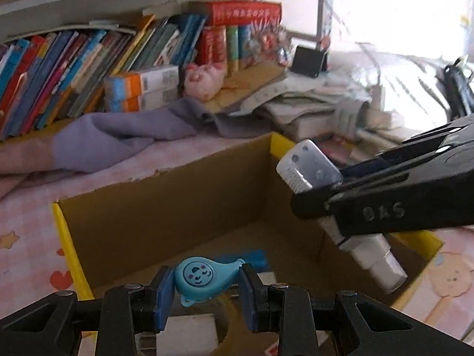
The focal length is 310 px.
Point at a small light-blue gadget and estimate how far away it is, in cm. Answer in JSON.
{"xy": [201, 279], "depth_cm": 14.8}
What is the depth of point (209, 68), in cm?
61.5
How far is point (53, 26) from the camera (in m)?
0.618
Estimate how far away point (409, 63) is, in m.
1.149
